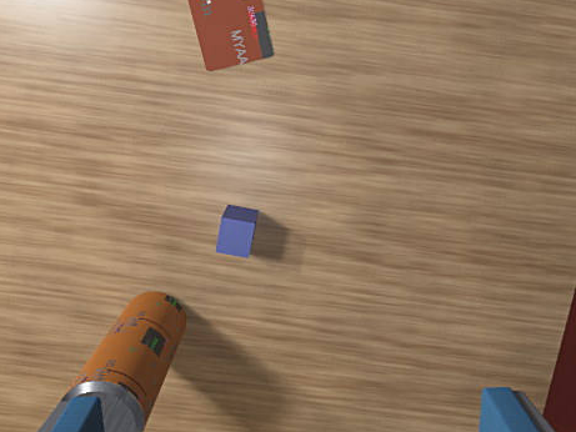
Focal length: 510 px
i need the depth for the block
(in centimeters)
38.4
How far is the can from me, looking through this camera, in centimeters?
32.7
Compute the left/right, up/down and forward/back components of the move to the card, in the hand frame. (in centimeters) Count right and up and forward as positive.
[-4.6, 12.7, 29.1]
gripper pushed 50 cm where it points... still short of the spot at (337,407)? Yes or no?
No
how far ahead of the gripper tips is the spot at (427,296) along its axis
(in centimeters)
28.2
How far do I shift left or right to line up with the spot at (427,296), in centimeters? Use signs: + is right.
11.8
Please check if the fingers are aligned to the block within 3 cm. Yes or no?
No
